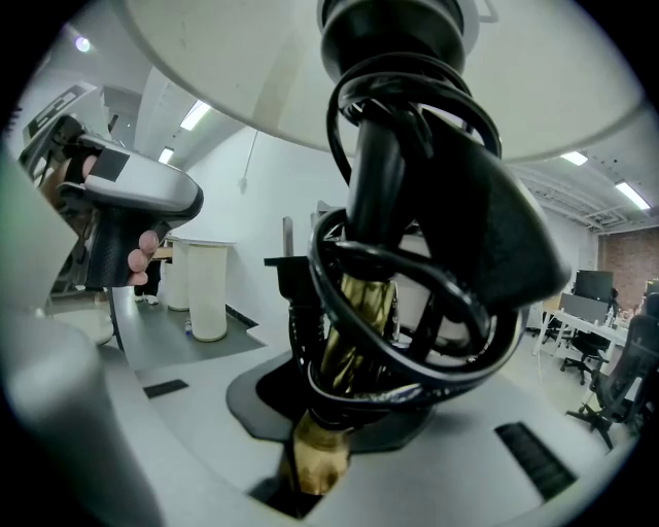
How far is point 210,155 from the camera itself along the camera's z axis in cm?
159.7

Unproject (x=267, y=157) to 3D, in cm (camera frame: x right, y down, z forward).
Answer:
(-54.0, -87.0, 110.2)

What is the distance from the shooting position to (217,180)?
1.432 m

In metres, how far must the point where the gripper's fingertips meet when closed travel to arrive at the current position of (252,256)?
1.203

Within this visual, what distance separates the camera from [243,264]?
1.190m

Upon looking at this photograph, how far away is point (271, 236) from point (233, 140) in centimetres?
149.1

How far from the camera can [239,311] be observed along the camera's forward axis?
48.61 inches

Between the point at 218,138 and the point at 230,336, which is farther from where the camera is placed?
the point at 218,138

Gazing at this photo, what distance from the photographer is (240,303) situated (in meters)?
1.221

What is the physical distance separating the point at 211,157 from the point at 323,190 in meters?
2.012

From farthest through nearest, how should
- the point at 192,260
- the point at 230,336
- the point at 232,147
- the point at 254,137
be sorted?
the point at 232,147, the point at 254,137, the point at 230,336, the point at 192,260

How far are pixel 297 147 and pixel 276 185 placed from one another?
32.1 centimetres

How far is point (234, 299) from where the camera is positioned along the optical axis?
4.137 ft

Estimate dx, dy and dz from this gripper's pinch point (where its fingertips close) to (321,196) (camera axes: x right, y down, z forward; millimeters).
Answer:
(-53, -445, 773)

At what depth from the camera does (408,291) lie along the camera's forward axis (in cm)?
67.3

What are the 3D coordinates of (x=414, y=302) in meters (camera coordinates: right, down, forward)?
(0.382, 0.186, 0.660)

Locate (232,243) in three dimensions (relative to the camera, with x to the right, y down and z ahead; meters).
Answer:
(-0.750, -0.141, 1.050)

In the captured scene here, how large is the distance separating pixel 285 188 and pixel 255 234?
417 mm

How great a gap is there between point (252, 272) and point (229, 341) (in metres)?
0.543

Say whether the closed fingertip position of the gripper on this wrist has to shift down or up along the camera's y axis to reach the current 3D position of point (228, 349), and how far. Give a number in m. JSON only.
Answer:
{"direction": "down", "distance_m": 0.521}

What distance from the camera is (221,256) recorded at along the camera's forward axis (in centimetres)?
95.7

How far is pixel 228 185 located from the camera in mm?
1331

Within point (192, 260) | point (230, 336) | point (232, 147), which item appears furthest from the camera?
point (232, 147)

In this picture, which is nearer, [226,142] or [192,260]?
[192,260]

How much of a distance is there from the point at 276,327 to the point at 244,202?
3.717 ft

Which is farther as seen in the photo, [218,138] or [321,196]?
[218,138]
